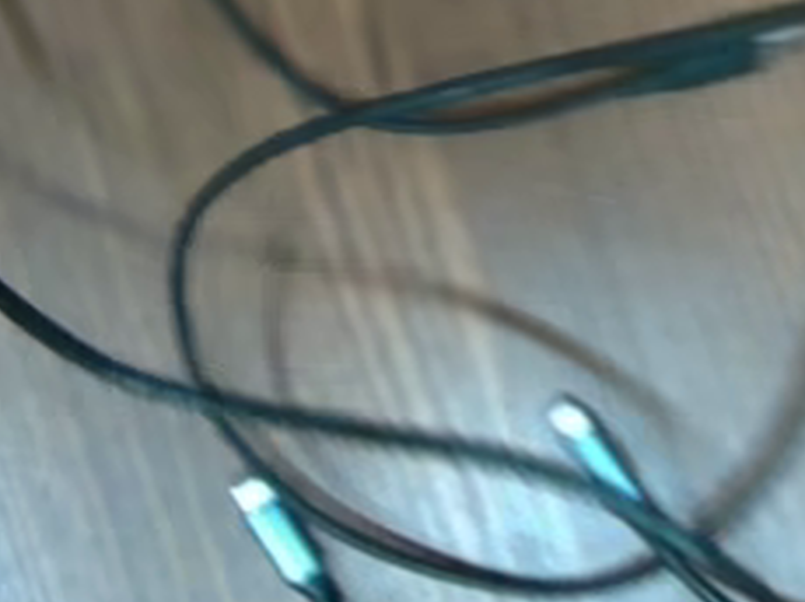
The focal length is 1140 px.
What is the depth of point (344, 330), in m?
0.298
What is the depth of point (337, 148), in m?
0.298
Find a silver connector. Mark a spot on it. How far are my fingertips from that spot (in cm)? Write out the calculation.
Where the fingertips would meet: at (496, 555), depth ≈ 9.5 cm
Silver connector: at (281, 537), depth ≈ 29.4 cm
Forward = object depth - fingertip depth = 29.4 - 9.5 = 19.9 cm
Right of the fingertips ≈ -5.8 cm
Down from the fingertips ≈ 6.6 cm
Distance = sqrt(forward^2 + right^2 + down^2) = sqrt(19.9^2 + (-5.8)^2 + 6.6^2) = 21.8 cm
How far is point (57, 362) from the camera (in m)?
0.292
